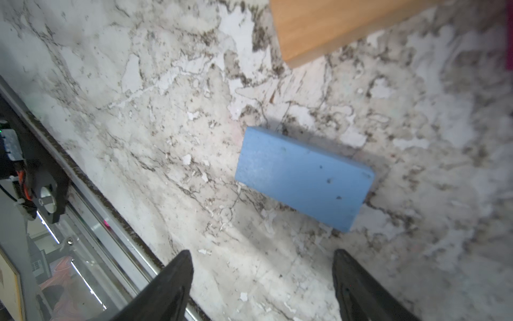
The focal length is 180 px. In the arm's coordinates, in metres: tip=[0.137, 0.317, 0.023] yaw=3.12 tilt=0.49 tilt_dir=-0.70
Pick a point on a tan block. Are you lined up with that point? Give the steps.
Tan block: at (319, 27)
Going straight down, the gripper lands at: (271, 240)
Error right in the picture ≈ 0.024 m
Error up in the picture ≈ 0.103 m
Picture right, in the arm's axes = (cos(yaw), sin(yaw)) = (cos(3.12), sin(3.12)) = (-1.000, 0.022)
Picture up, in the arm's axes = (-sin(yaw), cos(yaw)) = (-0.022, -1.000)
Move = error right × picture right + error up × picture up = 0.024 × (-1.000, 0.022) + 0.103 × (-0.022, -1.000) = (-0.026, -0.102) m
Target = tip + move = (0.137, 0.317) + (-0.026, -0.102) = (0.111, 0.215) m
Length of the move = √((-0.026)² + (-0.102)²) = 0.105 m
Lined up (within 0.02 m)? 0.105 ≥ 0.02, so no
